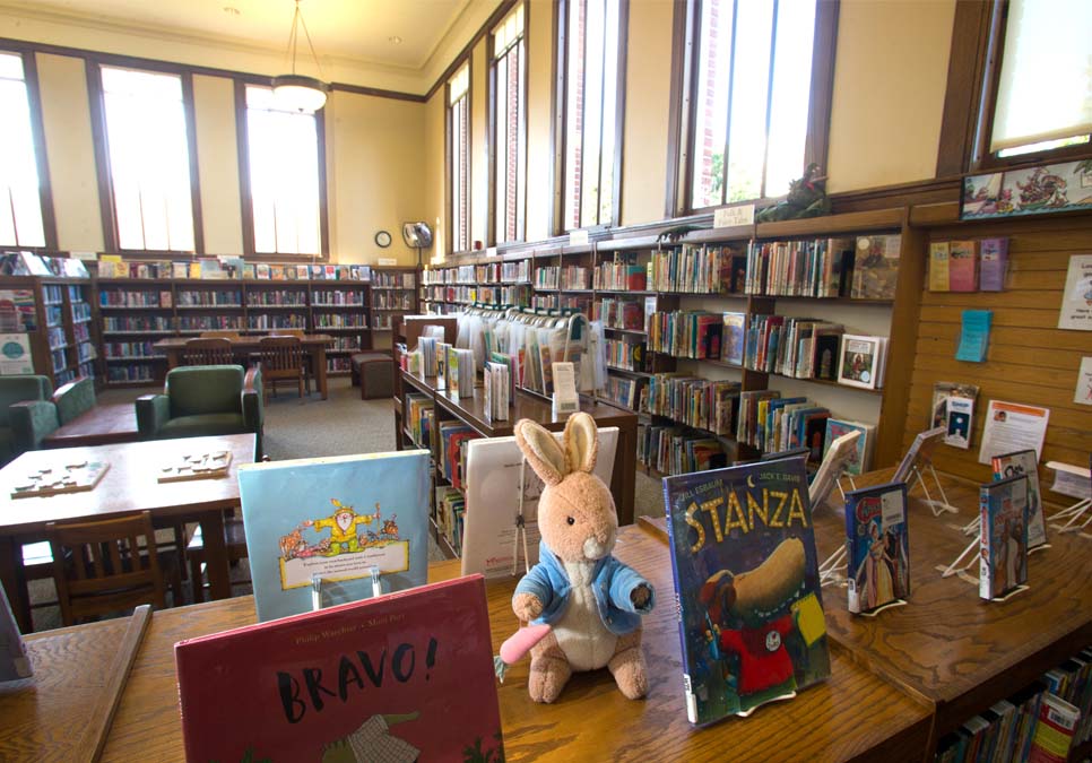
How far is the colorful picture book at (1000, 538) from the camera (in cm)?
122.2
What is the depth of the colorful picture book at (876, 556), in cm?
111.4
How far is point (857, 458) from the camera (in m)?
2.625
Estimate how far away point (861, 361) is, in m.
2.637
